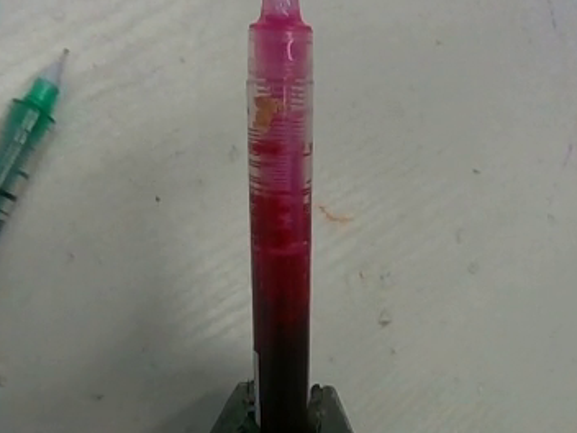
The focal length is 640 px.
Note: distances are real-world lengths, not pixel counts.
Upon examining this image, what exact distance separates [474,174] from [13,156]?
4.67 inches

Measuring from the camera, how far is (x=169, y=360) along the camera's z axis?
15.0cm

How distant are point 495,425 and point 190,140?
122 millimetres

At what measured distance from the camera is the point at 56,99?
0.469 ft

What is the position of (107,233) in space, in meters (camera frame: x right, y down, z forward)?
(-0.040, 0.004, 0.146)

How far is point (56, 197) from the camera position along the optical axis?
142 millimetres

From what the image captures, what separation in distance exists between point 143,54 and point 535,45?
11.4 centimetres

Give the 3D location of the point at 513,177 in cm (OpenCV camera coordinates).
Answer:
(6.7, -1.1, 18.8)

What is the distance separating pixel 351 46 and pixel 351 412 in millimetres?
96

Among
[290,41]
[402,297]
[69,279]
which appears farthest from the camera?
[402,297]

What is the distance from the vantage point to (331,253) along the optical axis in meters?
0.166

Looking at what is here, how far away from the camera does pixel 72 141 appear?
0.144 metres

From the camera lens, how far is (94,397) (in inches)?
5.67

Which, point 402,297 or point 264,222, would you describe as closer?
point 264,222

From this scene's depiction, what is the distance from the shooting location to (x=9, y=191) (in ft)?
0.442

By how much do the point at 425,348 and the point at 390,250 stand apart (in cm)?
3.0

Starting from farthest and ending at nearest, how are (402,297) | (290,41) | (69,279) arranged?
(402,297), (69,279), (290,41)

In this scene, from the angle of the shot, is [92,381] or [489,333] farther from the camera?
[489,333]

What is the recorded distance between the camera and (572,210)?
197 millimetres

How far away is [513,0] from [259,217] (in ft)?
0.428

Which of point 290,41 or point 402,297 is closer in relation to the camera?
point 290,41

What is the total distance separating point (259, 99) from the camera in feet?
0.307

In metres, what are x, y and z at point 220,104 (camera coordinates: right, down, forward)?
(-0.016, -0.026, 0.156)
